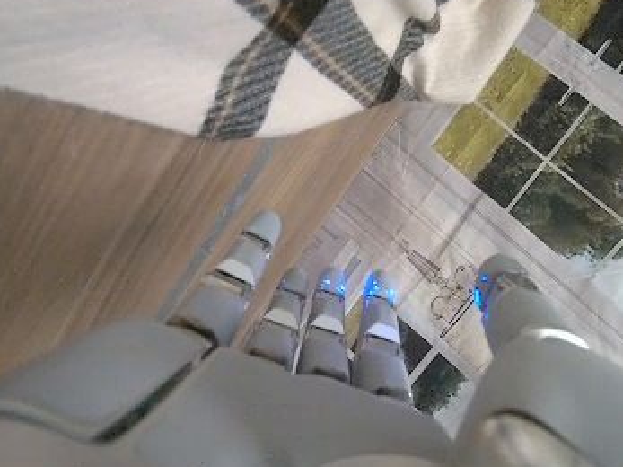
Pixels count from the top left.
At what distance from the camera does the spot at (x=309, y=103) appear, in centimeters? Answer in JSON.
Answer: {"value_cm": 26.7}
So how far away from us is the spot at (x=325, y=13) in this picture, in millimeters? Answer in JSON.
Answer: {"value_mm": 233}
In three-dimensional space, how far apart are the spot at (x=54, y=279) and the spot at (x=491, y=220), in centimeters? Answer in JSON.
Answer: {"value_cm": 46.3}
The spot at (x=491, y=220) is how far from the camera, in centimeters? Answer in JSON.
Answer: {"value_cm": 50.0}
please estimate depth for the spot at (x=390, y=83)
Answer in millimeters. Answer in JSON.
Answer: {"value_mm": 353}
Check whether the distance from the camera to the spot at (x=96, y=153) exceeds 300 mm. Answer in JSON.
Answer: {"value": false}
